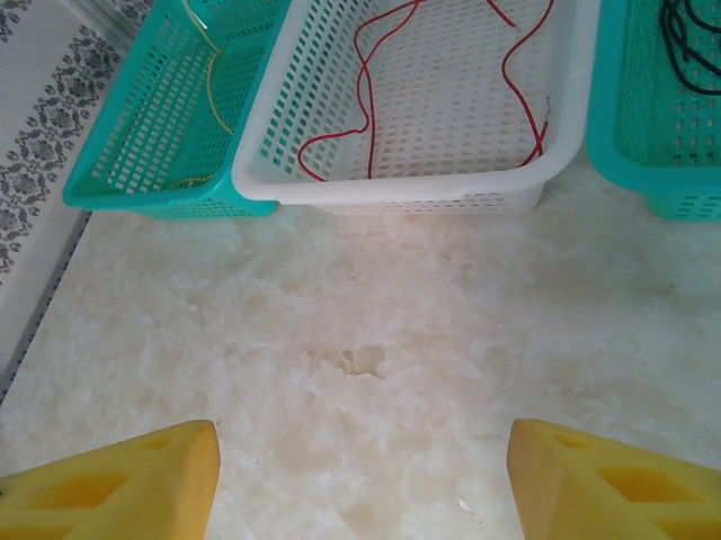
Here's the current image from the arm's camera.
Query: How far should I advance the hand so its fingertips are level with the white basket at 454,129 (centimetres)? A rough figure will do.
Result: 35
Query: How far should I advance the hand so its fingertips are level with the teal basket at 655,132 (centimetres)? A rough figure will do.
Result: 26
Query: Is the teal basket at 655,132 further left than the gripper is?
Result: No.
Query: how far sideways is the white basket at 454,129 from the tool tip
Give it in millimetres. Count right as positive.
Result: 86
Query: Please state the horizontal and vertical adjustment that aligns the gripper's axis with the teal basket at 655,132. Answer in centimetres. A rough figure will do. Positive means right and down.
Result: 21, -3
